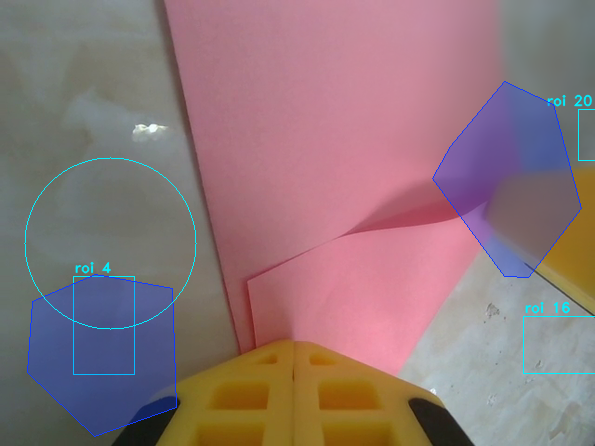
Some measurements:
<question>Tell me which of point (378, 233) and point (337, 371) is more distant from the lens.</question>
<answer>point (378, 233)</answer>
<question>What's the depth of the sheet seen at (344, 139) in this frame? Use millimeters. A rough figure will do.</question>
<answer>85</answer>
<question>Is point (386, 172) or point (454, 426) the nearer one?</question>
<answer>point (454, 426)</answer>
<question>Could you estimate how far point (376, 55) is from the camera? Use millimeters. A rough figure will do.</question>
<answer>84</answer>
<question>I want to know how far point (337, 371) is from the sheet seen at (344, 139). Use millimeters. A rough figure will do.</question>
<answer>51</answer>
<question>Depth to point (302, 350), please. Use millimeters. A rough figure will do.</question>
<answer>84</answer>
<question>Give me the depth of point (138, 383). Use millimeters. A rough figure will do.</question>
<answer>74</answer>
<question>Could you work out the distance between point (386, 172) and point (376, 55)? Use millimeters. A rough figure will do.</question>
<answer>28</answer>
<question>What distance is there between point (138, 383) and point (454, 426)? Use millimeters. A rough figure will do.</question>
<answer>59</answer>
